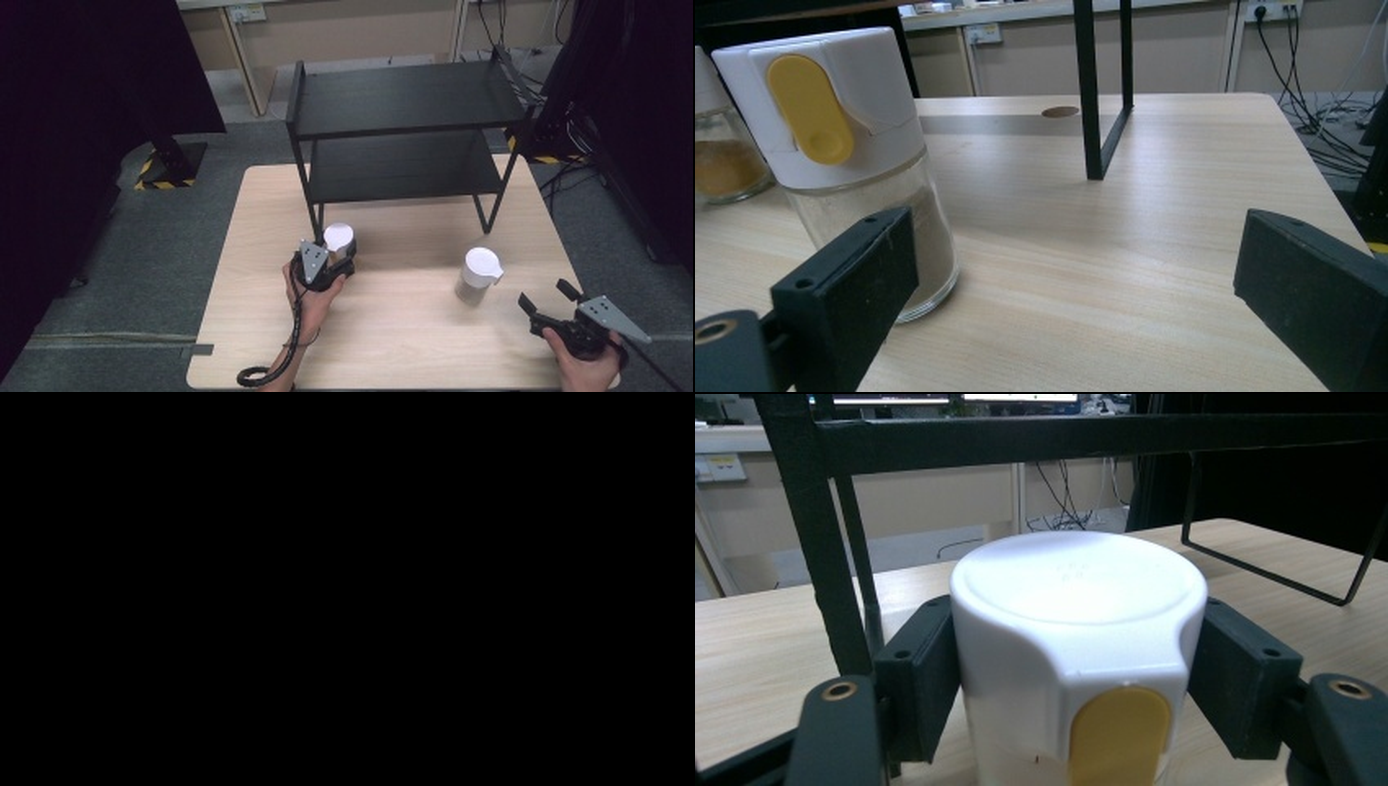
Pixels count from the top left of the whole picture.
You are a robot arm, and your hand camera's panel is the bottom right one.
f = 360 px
Which is closer: the spot at pixel (1167, 515), the white-capped jar seen at (1074, 639)? The white-capped jar seen at (1074, 639).
depth from camera for the spot at pixel (1008, 760) 7.3 centimetres.
how far past the spot at pixel (1176, 589) is the spot at pixel (881, 511), depth-wise 128.1 centimetres.
Length of the straight line joining the spot at pixel (1176, 589) and the white-capped jar seen at (1074, 639)? 2.8 centimetres.
Between the spot at pixel (1042, 480) and the spot at pixel (834, 631), which is further from where the shot was taken? The spot at pixel (1042, 480).
